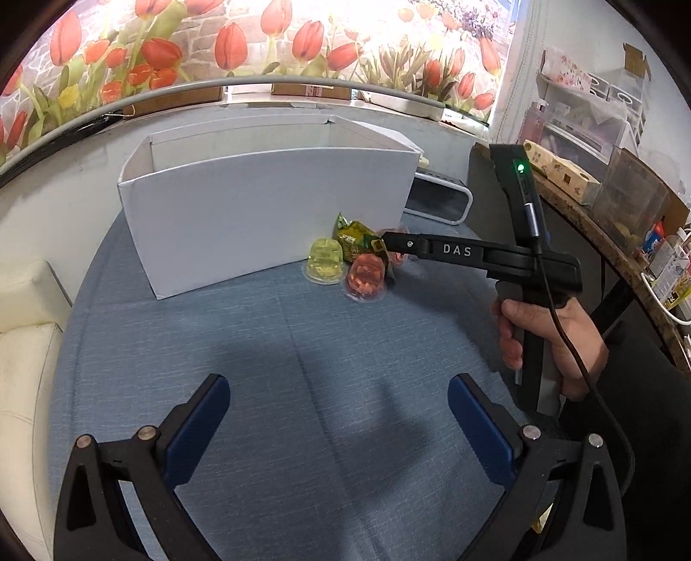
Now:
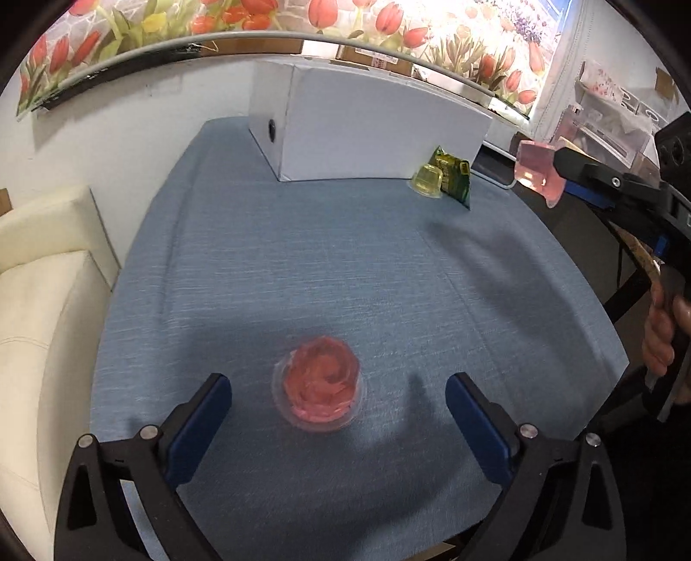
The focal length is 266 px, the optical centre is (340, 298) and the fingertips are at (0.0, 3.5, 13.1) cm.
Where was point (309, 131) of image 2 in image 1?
[162, 248]
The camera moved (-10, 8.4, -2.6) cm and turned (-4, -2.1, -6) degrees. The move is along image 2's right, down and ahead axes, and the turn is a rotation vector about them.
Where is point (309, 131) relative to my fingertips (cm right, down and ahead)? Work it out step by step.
In image 1: (162, 248)
Lens distortion: too large to triangulate
Depth: about 20.4 cm
Right of the camera: about -2.9 cm
Down from the camera: about -15.1 cm
From the fingertips = (right, down, depth) - fingertips = (-2.9, -15.1, 20.4) - (0.0, 3.5, 13.1) = (-2.9, -18.6, 7.3) cm
Is that point where the fingertips would close? no
